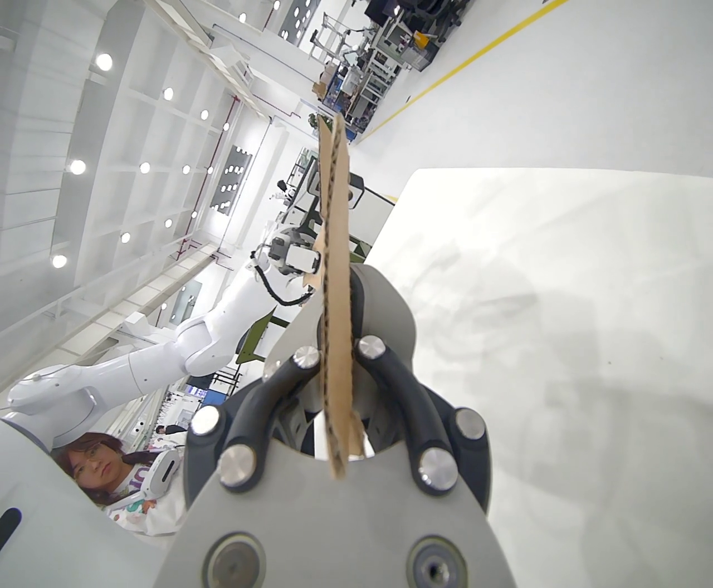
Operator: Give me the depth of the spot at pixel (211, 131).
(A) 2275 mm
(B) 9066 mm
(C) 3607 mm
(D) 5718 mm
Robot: (D) 5718 mm
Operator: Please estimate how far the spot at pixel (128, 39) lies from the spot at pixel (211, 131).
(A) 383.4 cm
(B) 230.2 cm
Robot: (B) 230.2 cm
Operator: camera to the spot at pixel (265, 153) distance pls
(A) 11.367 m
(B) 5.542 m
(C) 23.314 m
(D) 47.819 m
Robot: (B) 5.542 m
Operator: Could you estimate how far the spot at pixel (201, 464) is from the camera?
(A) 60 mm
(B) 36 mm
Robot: (A) 60 mm
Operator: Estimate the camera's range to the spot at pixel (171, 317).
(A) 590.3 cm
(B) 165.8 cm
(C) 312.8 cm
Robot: (A) 590.3 cm
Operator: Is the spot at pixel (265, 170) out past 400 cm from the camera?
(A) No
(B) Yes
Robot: (B) Yes
